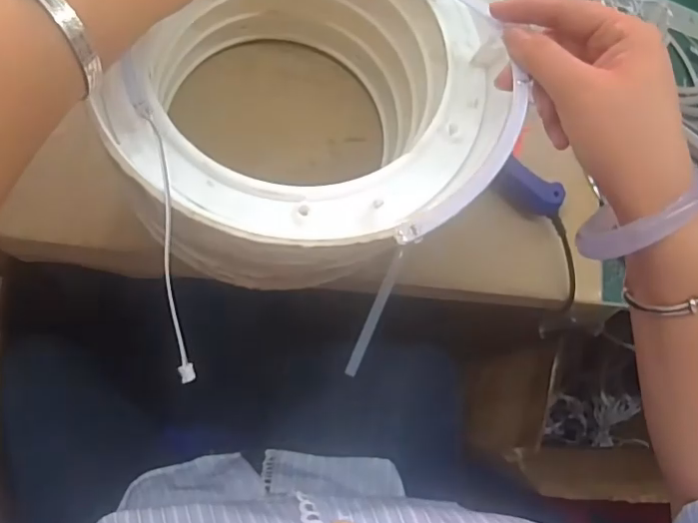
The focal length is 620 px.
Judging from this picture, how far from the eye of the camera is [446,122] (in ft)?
0.997

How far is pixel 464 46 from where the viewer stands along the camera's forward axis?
0.321 m

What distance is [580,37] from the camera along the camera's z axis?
251 millimetres

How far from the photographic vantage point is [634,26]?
9.24 inches

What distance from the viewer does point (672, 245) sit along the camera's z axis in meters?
0.239

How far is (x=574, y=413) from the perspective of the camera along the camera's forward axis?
96.5 centimetres

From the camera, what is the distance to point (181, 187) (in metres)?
0.274

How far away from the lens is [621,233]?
0.820 ft
